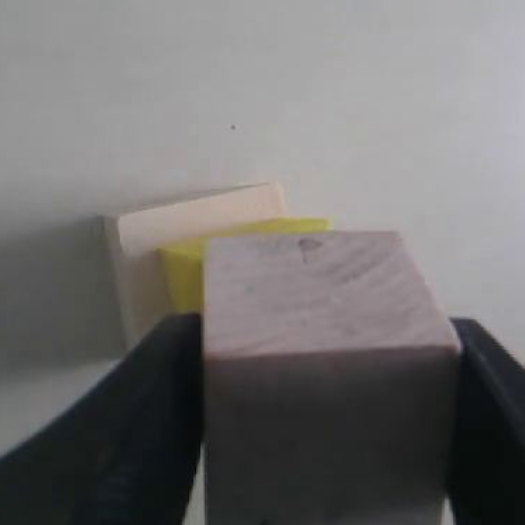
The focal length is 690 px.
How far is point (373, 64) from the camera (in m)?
0.443
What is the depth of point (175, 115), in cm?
39.4
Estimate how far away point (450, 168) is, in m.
0.461
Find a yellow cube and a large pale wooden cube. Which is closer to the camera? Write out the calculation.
Yellow cube: at (184, 257), depth ≈ 26.8 cm
Large pale wooden cube: at (330, 345), depth ≈ 10.1 cm
Comparison: 10.1 < 26.8
Answer: large pale wooden cube
